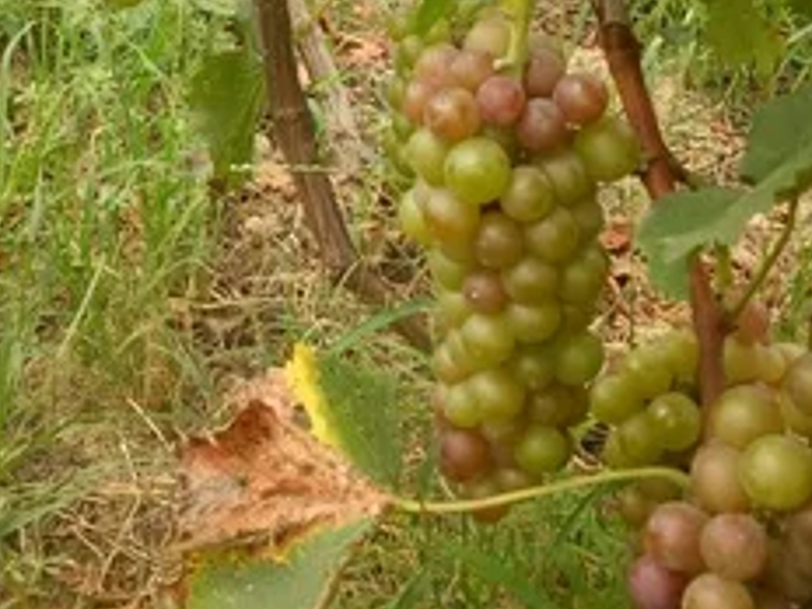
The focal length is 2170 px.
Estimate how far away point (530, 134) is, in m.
0.841
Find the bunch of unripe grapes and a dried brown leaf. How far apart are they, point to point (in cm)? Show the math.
Bunch of unripe grapes: pixel (509, 246), depth ≈ 84.2 cm
Dried brown leaf: pixel (267, 477), depth ≈ 89.6 cm
Offset in the image plane ≈ 13.8 cm
Depth offset = 89.6 − 84.2 = 5.4 cm
Distance = √(offset in the image plane² + depth offset²) = √(13.8² + 5.4²) = 14.8 cm
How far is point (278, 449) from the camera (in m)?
0.903
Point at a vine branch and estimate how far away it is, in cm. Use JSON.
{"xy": [638, 99], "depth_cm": 86.5}
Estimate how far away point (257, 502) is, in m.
0.890
